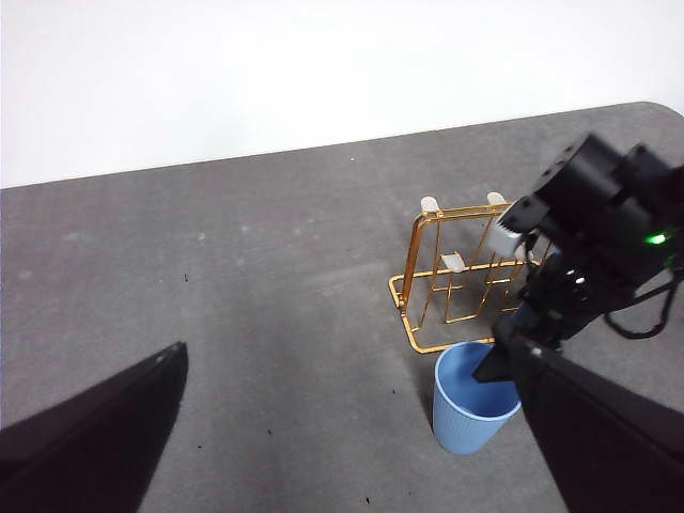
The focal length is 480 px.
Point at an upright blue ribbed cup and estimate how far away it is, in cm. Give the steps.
Location: (473, 401)
Edge pixels: (476, 341), (476, 451)
Span in the image = 451 − 341 = 110 px
Physical span ≈ 11.3 cm
Distance from the camera = focal length × physical span / span in the image = 480 × 11.3 / 110 = 49.3 cm
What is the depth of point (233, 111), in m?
0.809
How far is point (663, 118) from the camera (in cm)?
101.5
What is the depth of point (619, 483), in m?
0.090
